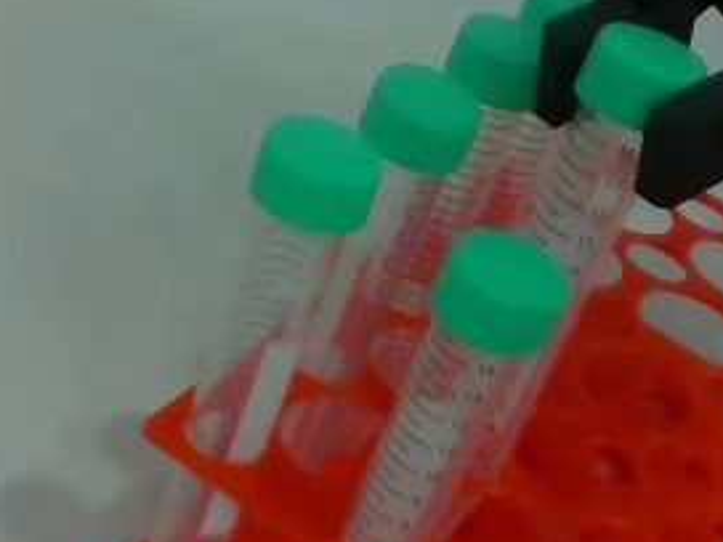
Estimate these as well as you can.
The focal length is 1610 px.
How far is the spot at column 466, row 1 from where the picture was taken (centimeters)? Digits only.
63.7

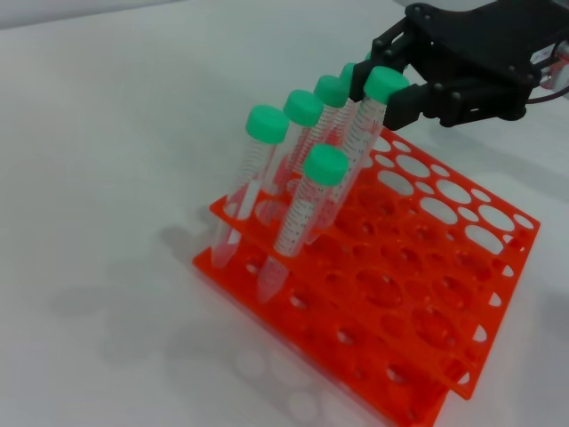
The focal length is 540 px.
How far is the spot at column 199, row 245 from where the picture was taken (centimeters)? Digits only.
35.9

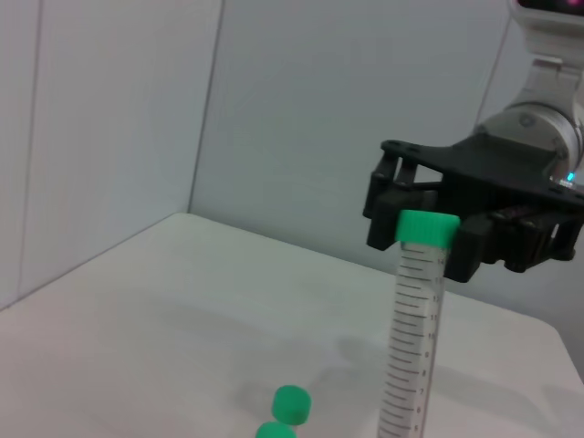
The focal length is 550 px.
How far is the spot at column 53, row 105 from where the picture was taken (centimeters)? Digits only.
50.8

